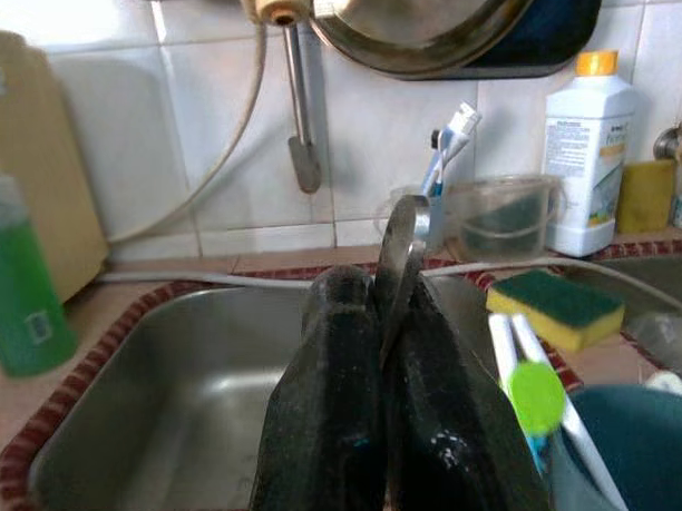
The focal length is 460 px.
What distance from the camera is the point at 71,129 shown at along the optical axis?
1.843ft

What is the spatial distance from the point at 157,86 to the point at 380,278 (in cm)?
55.8

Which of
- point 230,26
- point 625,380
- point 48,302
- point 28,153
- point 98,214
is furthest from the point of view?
point 98,214

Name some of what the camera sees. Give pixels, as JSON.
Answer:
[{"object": "thin metal utensil", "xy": [398, 249]}]

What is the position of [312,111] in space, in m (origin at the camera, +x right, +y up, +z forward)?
(-0.036, 0.181, 0.563)

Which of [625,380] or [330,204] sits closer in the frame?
[625,380]

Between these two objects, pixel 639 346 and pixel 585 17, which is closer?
pixel 639 346

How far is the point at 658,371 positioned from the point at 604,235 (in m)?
0.237

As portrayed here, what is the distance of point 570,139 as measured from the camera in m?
0.506

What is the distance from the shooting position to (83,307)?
508 mm

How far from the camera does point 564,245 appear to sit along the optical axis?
540 mm

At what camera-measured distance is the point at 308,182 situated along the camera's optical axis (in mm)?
523

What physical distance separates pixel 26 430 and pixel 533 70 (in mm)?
618

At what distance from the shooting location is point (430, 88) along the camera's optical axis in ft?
1.822

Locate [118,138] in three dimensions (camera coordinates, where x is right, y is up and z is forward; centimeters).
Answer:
(-28.4, 15.0, 56.8)

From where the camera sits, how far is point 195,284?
559 millimetres

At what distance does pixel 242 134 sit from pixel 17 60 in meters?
0.230

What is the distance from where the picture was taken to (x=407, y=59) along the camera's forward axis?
0.492 metres
